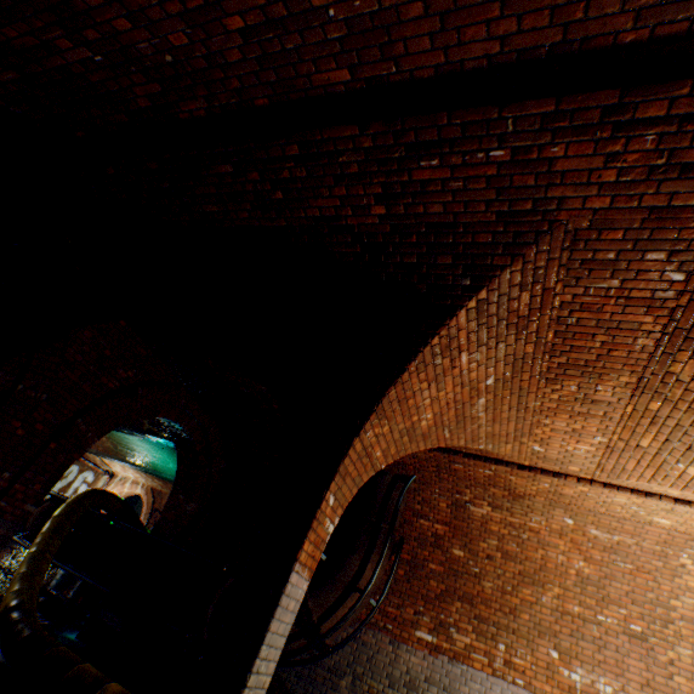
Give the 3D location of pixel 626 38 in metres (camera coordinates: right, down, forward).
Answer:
(1.45, -1.60, 1.99)

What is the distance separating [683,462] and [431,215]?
3868 mm

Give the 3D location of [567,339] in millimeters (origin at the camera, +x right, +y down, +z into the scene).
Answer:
(2111, -78, 3694)

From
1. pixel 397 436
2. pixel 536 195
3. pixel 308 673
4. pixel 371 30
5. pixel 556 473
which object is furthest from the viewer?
pixel 308 673

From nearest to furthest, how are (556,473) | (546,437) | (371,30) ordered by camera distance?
(371,30) → (546,437) → (556,473)

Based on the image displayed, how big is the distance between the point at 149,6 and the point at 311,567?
4508mm

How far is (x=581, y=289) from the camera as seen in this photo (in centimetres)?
324

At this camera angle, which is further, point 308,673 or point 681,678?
point 308,673

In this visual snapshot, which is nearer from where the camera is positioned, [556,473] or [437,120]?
[437,120]

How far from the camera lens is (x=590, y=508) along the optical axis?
5887mm

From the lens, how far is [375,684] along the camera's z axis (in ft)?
21.8

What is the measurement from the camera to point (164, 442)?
11.6 metres

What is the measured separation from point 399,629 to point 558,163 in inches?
306

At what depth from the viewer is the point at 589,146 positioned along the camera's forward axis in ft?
7.70

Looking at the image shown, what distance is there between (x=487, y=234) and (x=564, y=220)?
55cm

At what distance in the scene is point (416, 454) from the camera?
6.59m

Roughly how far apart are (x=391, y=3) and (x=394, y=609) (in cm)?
852

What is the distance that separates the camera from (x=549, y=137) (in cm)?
239

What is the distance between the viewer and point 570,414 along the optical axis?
4524 millimetres

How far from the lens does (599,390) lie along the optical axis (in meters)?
4.06

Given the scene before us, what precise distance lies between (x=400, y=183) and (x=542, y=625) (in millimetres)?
7450

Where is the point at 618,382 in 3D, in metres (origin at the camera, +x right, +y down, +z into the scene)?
(2.73, 0.36, 3.89)

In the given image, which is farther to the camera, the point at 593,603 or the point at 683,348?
the point at 593,603
